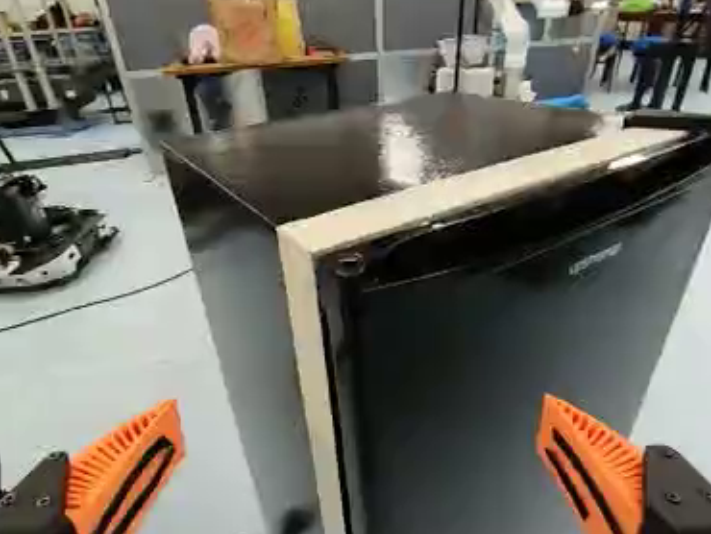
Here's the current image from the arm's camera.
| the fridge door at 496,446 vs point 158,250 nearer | the fridge door at 496,446 |
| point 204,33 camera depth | 2.5 m |
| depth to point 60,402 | 1.3 m |
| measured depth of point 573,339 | 0.4 m |
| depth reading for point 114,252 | 2.3 m |
